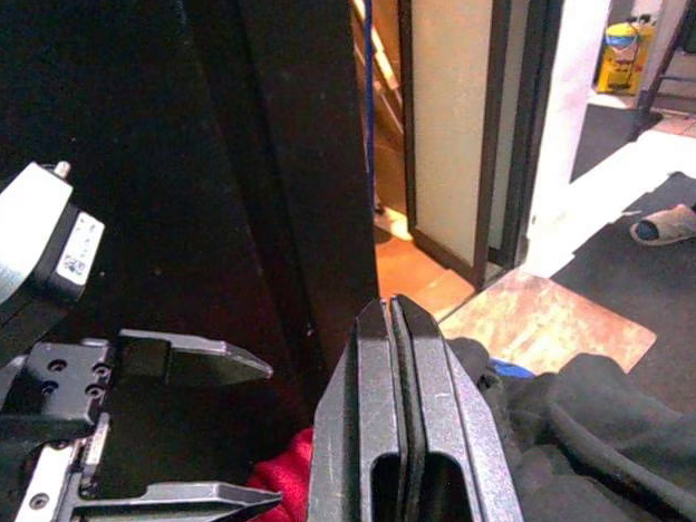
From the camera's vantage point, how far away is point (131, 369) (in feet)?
0.68

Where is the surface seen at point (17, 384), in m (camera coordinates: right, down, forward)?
(-0.119, 0.044, 0.161)

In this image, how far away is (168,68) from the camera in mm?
261

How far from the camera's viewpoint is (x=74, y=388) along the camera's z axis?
169mm

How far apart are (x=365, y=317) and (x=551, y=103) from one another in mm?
1012

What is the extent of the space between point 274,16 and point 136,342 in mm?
224

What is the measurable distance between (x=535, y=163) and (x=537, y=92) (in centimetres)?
15.5

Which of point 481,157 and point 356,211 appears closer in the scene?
point 356,211

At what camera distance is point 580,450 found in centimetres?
18.6

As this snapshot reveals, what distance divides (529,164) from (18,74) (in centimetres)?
94.5

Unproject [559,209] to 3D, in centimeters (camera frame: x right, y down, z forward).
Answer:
(54.4, -13.4, 115.2)

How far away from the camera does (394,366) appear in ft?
0.27

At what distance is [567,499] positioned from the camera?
17.0 centimetres

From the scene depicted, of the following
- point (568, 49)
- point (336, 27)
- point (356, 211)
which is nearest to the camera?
point (336, 27)

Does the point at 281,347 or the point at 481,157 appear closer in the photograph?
the point at 281,347

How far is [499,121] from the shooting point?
2.840 ft

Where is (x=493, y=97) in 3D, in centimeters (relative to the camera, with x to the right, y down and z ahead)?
(27.7, -31.1, 84.8)

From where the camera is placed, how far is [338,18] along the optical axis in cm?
32.6

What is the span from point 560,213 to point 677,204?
343 mm

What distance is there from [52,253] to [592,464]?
20.6 cm

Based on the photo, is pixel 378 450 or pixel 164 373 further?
pixel 164 373

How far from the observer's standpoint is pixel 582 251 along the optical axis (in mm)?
1135

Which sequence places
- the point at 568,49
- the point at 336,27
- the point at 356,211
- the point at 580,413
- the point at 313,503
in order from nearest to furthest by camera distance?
the point at 313,503 < the point at 580,413 < the point at 336,27 < the point at 356,211 < the point at 568,49
